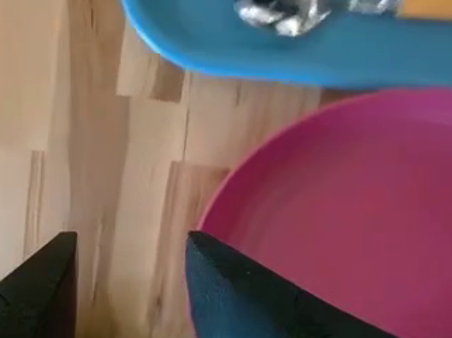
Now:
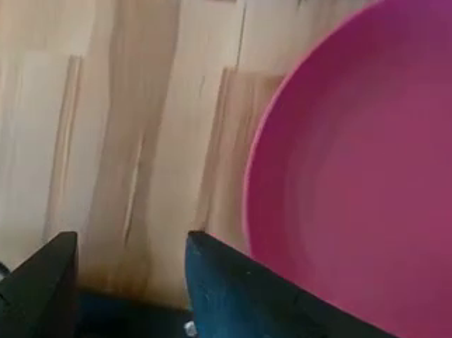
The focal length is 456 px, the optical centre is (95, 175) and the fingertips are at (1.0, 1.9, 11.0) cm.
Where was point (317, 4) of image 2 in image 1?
[254, 104]
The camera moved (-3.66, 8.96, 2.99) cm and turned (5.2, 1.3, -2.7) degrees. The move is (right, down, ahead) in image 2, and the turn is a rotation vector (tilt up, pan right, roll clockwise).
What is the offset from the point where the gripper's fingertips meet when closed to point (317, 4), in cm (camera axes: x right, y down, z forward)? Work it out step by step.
In image 1: (254, 104)
Lens distortion: small
With the camera's turn undone = (254, 104) rotated by (-5.2, -1.3, 2.7) degrees = (243, 153)
Parallax in y = 153 − 4 = 149 px
Pixels from centre = 153 − 175 = -22 px
Depth = (focal length × move down − pixels from centre × move ahead) / parallax = (456 × 8.96 − (-22) × 2.99) / 149 = (4085.76 − (-65.78)) / 149 = 4151.54 / 149 = 27.9 cm
Right of the camera ≈ 13.8 cm
Down from the camera ≈ -10.5 cm
From the fingertips = (right, down, depth) − fingertips = (13.8, -10.5, 27.9) − (1.0, 1.9, 11.0) = (12.8, -12.4, 16.9) cm
If I closed now, would that point be between the fingertips? no
